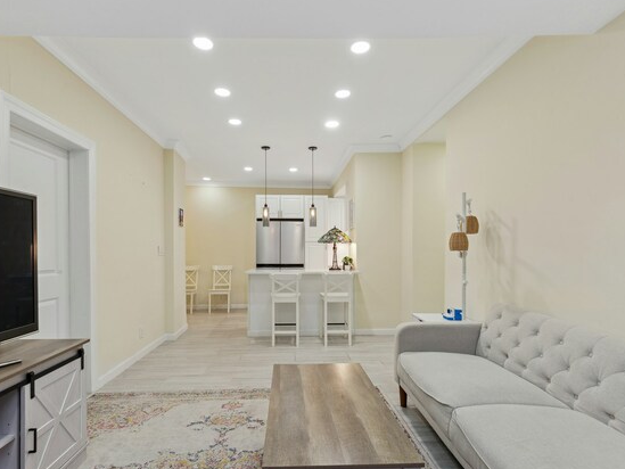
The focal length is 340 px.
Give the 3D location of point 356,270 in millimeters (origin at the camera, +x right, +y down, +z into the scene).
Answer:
(661, 540, 5171)

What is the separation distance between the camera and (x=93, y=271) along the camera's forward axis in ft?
9.59

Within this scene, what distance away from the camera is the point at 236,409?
8.80ft

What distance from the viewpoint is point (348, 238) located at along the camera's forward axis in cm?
521

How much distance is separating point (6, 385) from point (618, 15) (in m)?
3.45

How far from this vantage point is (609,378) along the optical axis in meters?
1.62

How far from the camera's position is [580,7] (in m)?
1.78

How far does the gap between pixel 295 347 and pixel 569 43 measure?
391cm

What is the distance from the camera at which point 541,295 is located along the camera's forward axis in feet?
7.72

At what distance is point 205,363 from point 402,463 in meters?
2.95

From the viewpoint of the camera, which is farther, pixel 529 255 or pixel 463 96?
pixel 463 96

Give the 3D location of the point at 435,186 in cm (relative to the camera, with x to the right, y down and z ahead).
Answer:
(166, -66, 472)

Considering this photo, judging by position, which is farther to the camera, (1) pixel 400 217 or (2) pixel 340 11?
(1) pixel 400 217

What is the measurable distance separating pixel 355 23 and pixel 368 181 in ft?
10.9

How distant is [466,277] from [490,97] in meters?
1.55

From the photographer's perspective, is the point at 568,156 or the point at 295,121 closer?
the point at 568,156

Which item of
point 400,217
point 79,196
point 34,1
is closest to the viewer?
point 34,1

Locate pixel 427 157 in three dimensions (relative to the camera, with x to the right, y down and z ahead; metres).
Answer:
(1.56, -1.05, 4.73)

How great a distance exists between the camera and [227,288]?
731 centimetres

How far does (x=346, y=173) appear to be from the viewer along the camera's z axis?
19.8 feet

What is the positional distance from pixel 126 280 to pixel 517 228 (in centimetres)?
368

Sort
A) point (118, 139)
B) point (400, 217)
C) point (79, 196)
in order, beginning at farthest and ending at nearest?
point (400, 217), point (118, 139), point (79, 196)

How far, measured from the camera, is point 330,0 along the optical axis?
169cm
